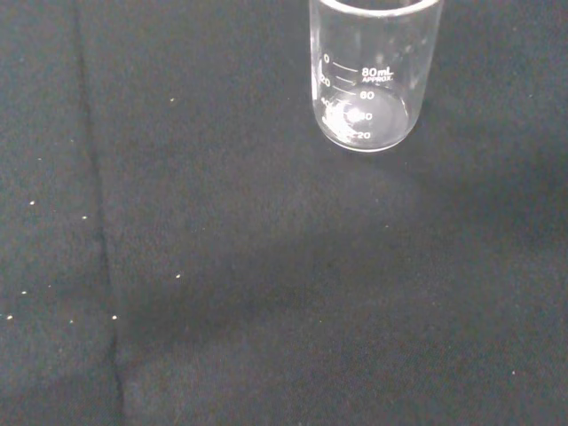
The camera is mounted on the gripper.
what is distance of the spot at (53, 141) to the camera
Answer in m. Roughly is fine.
0.26 m, roughly.
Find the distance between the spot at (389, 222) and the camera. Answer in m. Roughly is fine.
Depth: 0.23 m.
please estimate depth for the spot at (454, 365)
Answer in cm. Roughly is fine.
About 20 cm.
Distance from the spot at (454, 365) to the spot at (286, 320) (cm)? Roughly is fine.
6 cm or so.
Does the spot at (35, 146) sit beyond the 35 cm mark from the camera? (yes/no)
no
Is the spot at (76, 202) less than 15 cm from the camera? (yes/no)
no
